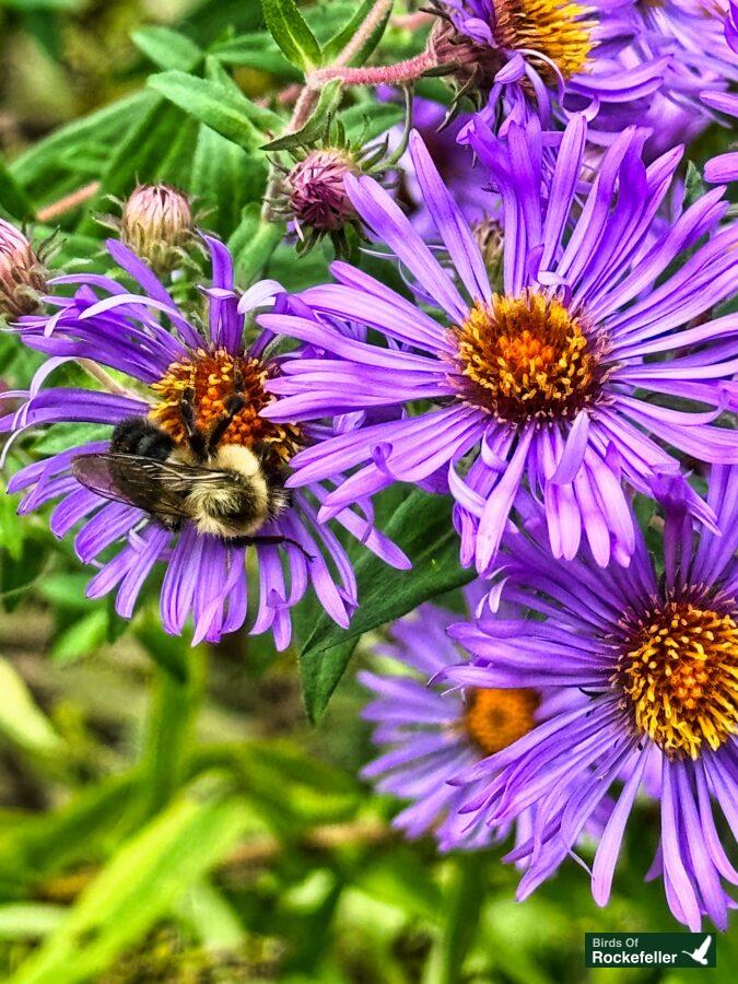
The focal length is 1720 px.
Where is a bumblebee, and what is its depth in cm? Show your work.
Position in the image: (188, 477)
Opposite edges: (79, 455), (289, 499)
Span in pixels = √((289 − 79)² + (499 − 455)²) = 215 px
True span ≈ 1.3 cm
Distance from the camera = focal length × true span ÷ span in pixels = 1720 × 1.3 ÷ 215 = 10.4 cm
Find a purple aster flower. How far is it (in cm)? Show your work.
Position in the image: (442, 729)
Opposite edges: (422, 605), (464, 847)
Span in pixels = √((464 − 422)² + (847 − 605)²) = 246 px
True span ≈ 2.2 cm
Distance from the camera = focal length × true span ÷ span in pixels = 1720 × 2.2 ÷ 246 = 15.4 cm
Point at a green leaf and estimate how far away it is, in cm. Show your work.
Position in the image: (383, 593)
Opposite edges: (304, 698), (451, 505)
Span in pixels = √((451 − 304)² + (698 − 505)²) = 243 px
True span ≈ 1.5 cm
Distance from the camera = focal length × true span ÷ span in pixels = 1720 × 1.5 ÷ 243 = 10.6 cm
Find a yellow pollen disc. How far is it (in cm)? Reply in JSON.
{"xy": [217, 399], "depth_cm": 11.0}
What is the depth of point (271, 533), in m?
0.109
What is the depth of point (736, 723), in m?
0.111
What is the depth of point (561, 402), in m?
0.106
